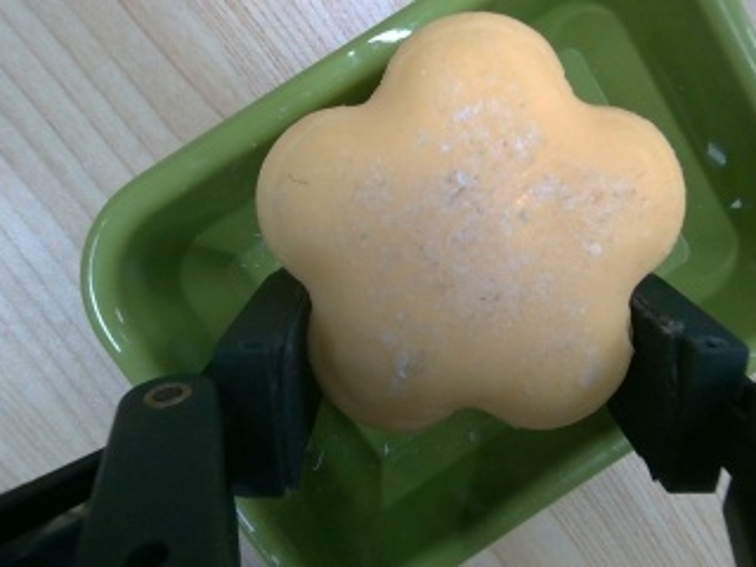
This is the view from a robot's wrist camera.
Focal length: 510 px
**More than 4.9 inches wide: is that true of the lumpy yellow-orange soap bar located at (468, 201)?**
Nope

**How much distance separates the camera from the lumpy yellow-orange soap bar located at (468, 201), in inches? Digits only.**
2.7

